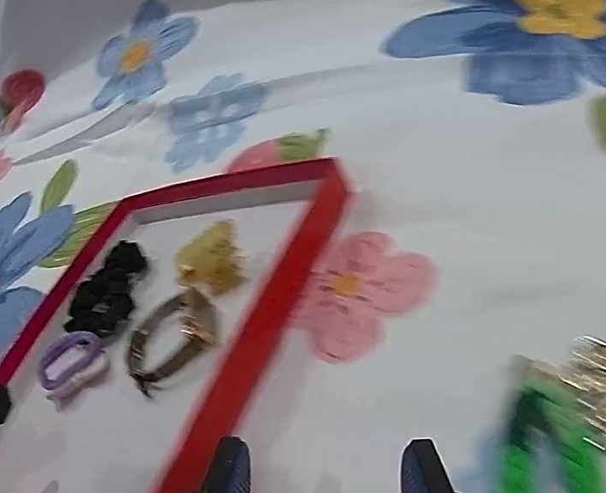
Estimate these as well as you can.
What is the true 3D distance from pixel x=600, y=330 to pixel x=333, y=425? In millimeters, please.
Best guess: 120 millimeters.
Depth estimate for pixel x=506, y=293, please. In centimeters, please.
Roughly 22.4 centimeters.
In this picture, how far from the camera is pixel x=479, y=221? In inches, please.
10.2 inches or so.
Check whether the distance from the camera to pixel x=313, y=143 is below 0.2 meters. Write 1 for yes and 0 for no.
0
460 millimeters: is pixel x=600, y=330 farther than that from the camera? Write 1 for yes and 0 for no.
0
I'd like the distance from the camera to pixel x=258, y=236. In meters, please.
Roughly 0.333 meters from the viewpoint.
